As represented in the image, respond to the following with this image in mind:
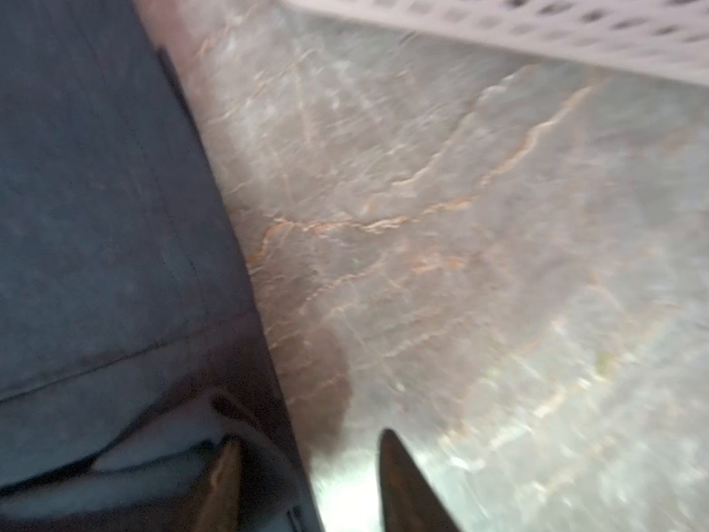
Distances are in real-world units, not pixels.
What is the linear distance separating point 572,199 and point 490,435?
0.086 metres

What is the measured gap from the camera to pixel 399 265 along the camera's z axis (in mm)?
123

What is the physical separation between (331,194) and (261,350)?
55 millimetres

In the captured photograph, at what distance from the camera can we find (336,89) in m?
0.119

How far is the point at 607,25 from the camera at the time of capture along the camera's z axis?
0.331 ft

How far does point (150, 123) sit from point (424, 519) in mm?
122

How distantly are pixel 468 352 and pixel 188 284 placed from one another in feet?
0.322

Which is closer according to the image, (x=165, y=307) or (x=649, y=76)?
(x=165, y=307)

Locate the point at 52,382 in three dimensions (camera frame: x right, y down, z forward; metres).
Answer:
(-0.087, 0.031, 0.086)

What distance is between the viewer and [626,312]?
0.142 metres

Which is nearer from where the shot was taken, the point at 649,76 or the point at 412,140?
the point at 412,140

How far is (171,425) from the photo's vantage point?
0.092 metres

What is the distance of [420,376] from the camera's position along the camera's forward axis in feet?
0.405

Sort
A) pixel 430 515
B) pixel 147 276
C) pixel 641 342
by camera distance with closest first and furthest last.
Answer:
pixel 430 515, pixel 147 276, pixel 641 342

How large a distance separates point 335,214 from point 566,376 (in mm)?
100

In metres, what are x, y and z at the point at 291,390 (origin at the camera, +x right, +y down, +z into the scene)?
(-0.022, 0.039, 0.113)

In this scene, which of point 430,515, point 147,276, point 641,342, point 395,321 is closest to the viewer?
point 430,515

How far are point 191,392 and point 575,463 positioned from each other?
136 millimetres

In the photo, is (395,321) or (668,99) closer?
(395,321)

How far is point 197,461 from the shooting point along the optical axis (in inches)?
3.78

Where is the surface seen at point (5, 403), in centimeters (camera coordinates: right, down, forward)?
(-9.8, 3.6, 8.2)

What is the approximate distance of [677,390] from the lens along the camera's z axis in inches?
5.72

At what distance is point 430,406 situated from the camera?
12.4cm
